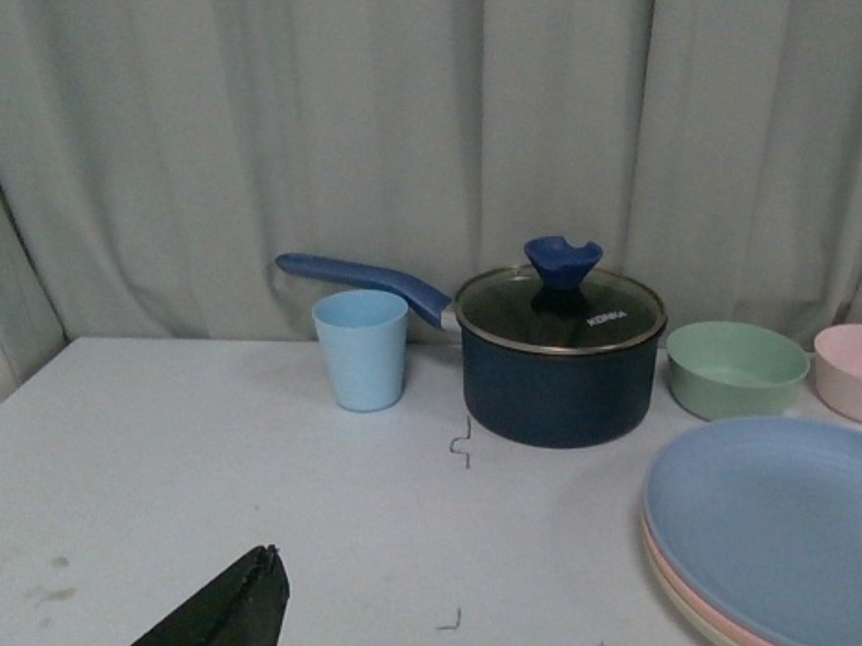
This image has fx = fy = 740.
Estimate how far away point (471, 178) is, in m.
0.618
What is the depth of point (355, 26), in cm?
53.9
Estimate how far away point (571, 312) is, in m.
0.566
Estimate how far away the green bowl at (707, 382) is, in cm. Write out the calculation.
True span ≈ 11.6 cm
Edges: (668, 373), (808, 365)
Span in the image = √((808 − 668)² + (373 − 365)²) = 140 px
Distance from the camera = focal length × true span ÷ span in the image = 740 × 11.6 ÷ 140 = 61.3 cm
